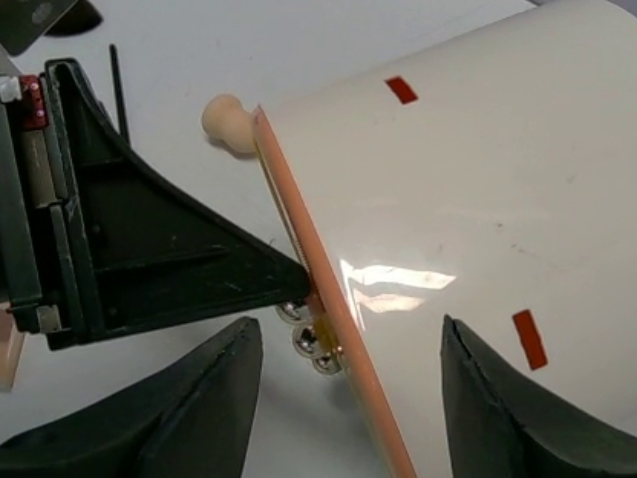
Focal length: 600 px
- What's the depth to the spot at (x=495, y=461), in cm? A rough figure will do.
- 8 centimetres
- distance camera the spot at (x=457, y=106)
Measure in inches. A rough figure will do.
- 9 inches
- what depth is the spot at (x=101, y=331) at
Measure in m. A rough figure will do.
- 0.21 metres
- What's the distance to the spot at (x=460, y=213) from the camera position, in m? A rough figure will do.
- 0.22 metres
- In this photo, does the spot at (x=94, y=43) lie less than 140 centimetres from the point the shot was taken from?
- Yes
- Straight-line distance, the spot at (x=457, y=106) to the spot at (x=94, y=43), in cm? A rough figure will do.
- 46 centimetres
